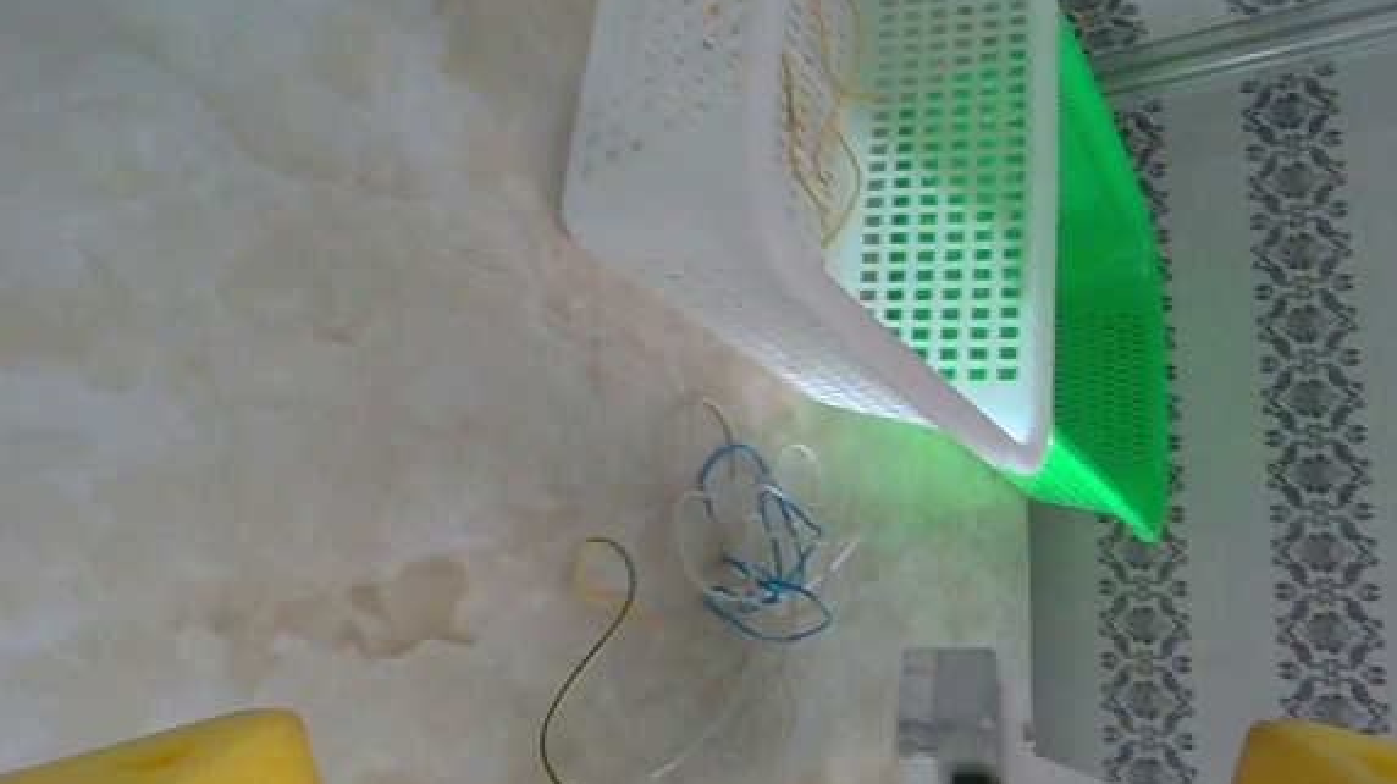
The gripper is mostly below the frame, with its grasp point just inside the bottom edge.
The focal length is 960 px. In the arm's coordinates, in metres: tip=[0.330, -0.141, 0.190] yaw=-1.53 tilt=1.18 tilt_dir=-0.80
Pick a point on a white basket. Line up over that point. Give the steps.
White basket: pixel (711, 247)
Where the gripper would land: left of the image
Error right in the image ~ 0.132 m
Error up in the image ~ 0.118 m
Image right, in the arm's axes = (cos(yaw), sin(yaw)) = (cos(-1.53), sin(-1.53)) = (0.041, -0.999)
Image up, in the arm's axes = (-sin(yaw), cos(yaw)) = (0.999, 0.041)
Move = error right * image right + error up * image up = 0.132 * (0.041, -0.999) + 0.118 * (0.999, 0.041) = (0.123, -0.127) m
Goal = tip + move = (0.330, -0.141) + (0.123, -0.127) = (0.453, -0.268) m
Length of the move = sqrt(0.123**2 + (-0.127)**2) = 0.177 m
Lined up already (within 0.02 m)? 0.177 >= 0.02, so no
